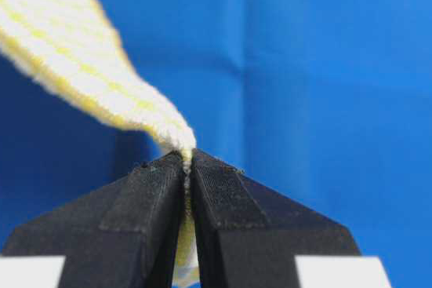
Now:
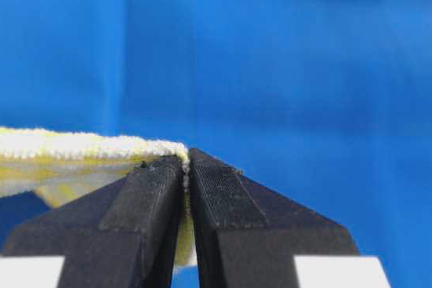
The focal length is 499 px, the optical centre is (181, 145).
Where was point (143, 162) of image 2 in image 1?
moved
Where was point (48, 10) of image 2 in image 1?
out of view
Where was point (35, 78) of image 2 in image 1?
out of view
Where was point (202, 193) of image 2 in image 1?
on the gripper
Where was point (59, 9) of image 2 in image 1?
out of view
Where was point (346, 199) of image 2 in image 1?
out of view
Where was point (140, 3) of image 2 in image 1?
out of view
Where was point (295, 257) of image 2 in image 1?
on the gripper
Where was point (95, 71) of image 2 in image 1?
out of view
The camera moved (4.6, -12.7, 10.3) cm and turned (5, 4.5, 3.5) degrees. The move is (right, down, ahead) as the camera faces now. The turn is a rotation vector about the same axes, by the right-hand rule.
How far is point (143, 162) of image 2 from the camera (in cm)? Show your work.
Match in image 1: it moved, so can't triangulate
Depth: about 14.6 cm
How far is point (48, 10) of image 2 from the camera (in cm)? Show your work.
Match in image 1: out of view, so can't triangulate
Depth: about 29.1 cm
